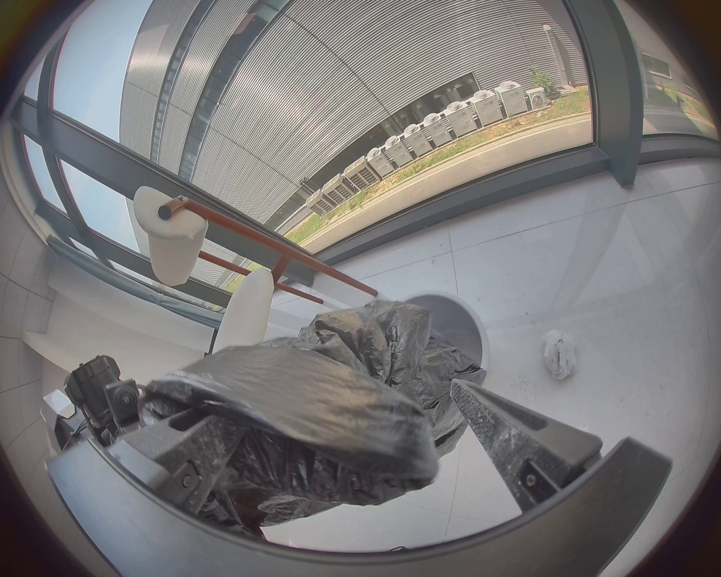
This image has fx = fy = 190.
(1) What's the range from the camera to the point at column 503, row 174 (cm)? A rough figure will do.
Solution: 50cm
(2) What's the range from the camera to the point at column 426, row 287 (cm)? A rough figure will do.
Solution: 63cm
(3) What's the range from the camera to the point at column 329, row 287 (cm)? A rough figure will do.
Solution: 100cm
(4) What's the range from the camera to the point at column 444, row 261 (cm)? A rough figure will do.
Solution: 62cm
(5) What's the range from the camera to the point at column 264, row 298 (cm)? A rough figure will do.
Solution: 44cm
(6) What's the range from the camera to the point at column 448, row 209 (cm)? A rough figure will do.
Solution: 62cm
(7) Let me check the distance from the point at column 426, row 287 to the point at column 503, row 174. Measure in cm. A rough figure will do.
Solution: 48cm
